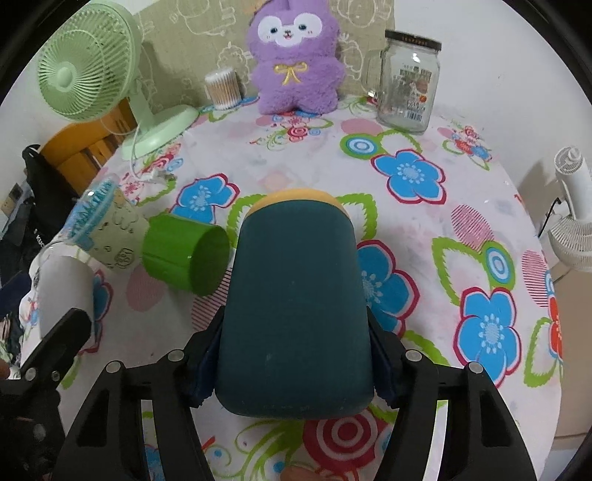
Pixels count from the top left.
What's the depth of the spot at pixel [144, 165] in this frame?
The spot at pixel [144, 165] sits about 285 millimetres away.

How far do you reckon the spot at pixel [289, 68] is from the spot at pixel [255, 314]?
About 312 millimetres.

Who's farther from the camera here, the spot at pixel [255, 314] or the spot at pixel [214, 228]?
The spot at pixel [214, 228] lies farther out.

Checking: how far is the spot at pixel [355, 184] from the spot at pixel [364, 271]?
~91 millimetres

